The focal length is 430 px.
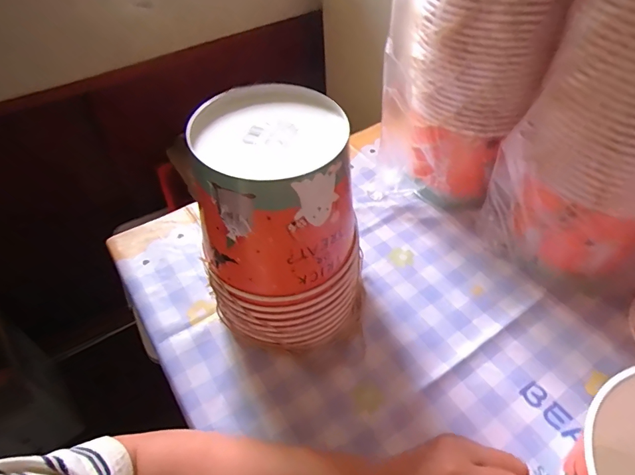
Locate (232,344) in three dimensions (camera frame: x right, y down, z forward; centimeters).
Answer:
(-9.3, 11.7, 46.9)

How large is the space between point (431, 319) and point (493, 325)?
67 millimetres

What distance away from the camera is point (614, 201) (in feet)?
1.288

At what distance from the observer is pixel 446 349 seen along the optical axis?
457 millimetres

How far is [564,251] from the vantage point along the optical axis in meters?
0.464

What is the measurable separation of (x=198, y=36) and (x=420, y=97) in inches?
27.94

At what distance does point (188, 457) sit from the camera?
0.334 meters

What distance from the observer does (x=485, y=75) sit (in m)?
0.449

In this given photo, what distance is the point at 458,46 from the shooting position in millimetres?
434

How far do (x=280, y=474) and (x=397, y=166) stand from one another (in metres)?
0.428

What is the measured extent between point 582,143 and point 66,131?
93.6 centimetres

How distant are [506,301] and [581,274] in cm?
8.5

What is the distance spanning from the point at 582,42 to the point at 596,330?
0.299 meters

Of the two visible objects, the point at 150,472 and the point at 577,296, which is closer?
the point at 150,472

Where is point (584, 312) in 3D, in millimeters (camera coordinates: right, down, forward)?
(300, 85, 484)

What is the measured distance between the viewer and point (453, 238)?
0.566 metres

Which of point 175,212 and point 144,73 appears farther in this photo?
point 144,73

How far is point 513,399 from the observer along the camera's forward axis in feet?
1.379

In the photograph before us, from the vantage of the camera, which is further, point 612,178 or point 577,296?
point 577,296

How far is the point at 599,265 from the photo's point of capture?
1.542 feet

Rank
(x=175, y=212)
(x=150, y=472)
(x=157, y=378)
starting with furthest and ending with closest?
(x=157, y=378)
(x=175, y=212)
(x=150, y=472)

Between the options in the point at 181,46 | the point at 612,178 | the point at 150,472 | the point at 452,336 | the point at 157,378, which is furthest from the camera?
the point at 157,378

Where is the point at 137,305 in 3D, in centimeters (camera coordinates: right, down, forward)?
(-21.1, 8.0, 50.5)
